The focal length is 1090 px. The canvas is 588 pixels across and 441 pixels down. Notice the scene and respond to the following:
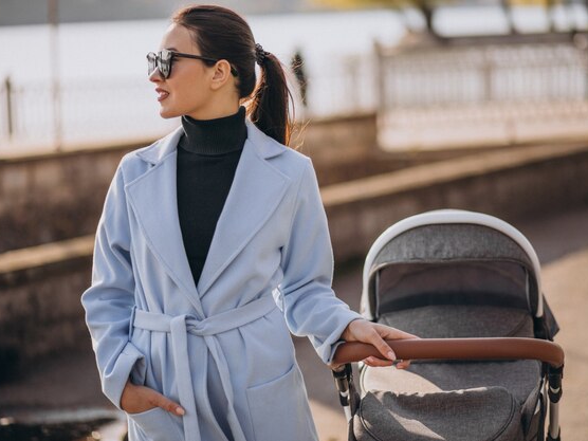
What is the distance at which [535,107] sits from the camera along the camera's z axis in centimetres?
1887

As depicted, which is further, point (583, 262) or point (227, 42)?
point (583, 262)

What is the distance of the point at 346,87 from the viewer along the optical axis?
1924 centimetres

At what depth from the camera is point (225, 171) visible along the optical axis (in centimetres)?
289

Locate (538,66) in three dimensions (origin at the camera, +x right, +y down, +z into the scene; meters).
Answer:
(4.15, -2.62, 18.39)

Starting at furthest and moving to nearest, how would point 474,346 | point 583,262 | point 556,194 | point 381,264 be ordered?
point 556,194 > point 583,262 > point 381,264 > point 474,346

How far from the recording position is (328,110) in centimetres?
1903

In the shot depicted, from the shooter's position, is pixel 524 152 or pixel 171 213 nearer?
pixel 171 213

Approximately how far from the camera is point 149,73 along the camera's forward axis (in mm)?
2841

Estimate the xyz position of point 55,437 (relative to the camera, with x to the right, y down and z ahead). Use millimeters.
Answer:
(-1202, 1093, 5503)

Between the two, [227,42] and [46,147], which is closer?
[227,42]

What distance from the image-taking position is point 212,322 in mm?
2764

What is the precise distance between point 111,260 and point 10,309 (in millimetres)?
4038

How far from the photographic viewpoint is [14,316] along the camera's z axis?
6.70m

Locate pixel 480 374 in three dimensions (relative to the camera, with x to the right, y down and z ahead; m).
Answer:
(0.60, 0.49, 3.48)

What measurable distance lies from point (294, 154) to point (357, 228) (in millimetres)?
6487

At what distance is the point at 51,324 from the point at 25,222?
5721mm

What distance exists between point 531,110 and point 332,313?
1689 cm

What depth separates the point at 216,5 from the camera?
292 cm

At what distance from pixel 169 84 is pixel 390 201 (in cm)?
710

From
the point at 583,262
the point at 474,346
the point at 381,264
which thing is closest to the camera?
the point at 474,346

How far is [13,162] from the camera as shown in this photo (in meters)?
12.3

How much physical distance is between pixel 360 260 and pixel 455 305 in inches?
213
